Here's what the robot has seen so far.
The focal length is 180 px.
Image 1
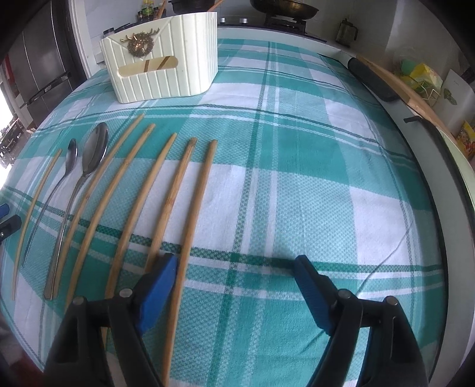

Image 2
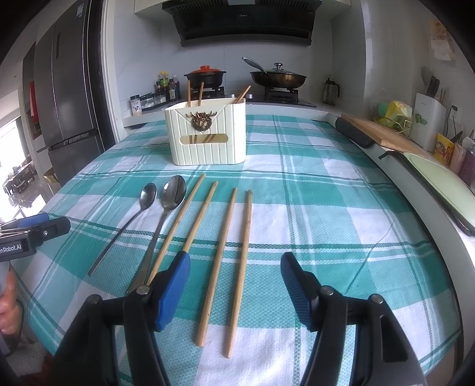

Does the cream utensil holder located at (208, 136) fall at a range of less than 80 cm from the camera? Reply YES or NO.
YES.
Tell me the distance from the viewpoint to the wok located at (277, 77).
73.3 cm.
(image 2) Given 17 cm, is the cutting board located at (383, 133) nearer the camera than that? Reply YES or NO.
NO.
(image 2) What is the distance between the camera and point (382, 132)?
37.8 cm.
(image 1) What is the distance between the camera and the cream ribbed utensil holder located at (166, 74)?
18.5 cm.
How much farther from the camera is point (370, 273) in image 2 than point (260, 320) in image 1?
6.0 cm.
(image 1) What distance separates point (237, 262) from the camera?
11.8 cm.
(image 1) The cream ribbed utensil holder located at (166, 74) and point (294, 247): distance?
25.1 cm.
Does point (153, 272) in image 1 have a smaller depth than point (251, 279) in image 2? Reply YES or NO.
YES.
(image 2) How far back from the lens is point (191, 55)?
97.1 cm.
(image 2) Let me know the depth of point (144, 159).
42.1 cm.
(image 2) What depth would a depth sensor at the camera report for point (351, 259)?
17.9 cm.
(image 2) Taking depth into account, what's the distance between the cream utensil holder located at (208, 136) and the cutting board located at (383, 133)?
49.6 cm.
